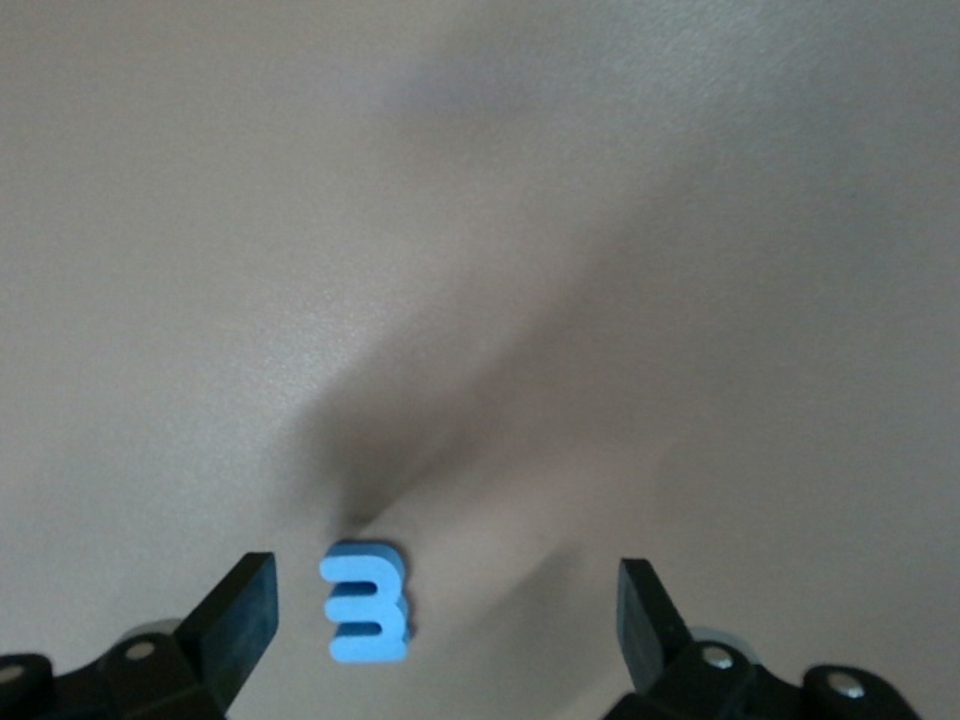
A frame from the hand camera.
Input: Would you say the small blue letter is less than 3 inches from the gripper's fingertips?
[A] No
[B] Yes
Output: B
